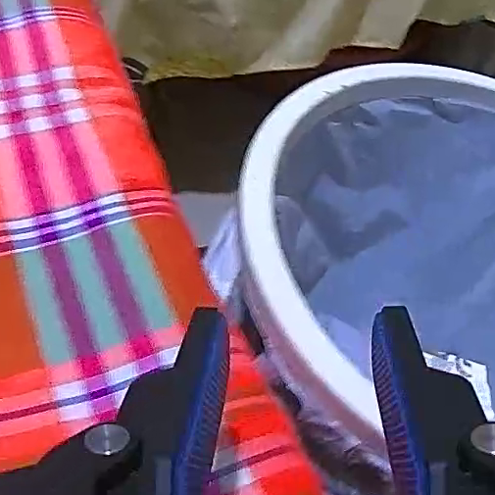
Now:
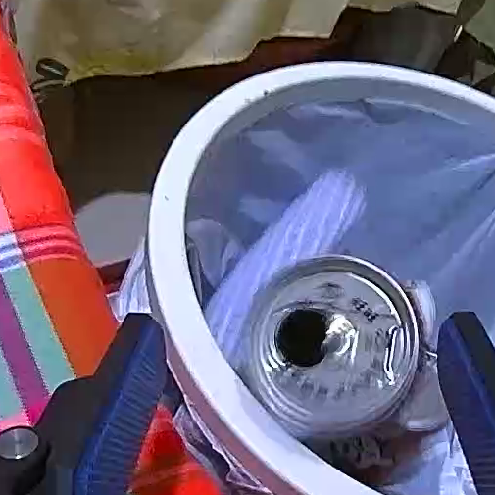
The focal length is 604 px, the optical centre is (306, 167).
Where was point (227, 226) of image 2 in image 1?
[303, 208]
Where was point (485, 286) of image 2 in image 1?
out of view
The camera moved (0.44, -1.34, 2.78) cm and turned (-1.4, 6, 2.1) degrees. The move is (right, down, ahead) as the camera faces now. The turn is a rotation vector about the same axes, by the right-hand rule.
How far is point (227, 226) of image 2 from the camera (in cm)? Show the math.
Same point in image 1: (303, 208)
Lens distortion: small
With the camera's turn undone = (303, 208) rotated by (1.4, -6, -2.1) degrees = (241, 195)
Shift in y = 195 − 226 = -31 px
Pixels from centre = 195 − 167 = 28 px
Depth = (focal length × move down − pixels from centre × move ahead) / shift = (604 × (-1.34) − 28 × 2.78) / (-31) = (-809.36 − 77.84) / (-31) = -887.2 / (-31) = 28.6 cm
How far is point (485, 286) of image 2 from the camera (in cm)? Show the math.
Same point in image 1: out of view, so can't triangulate
Depth by eye ≈ 32.7 cm
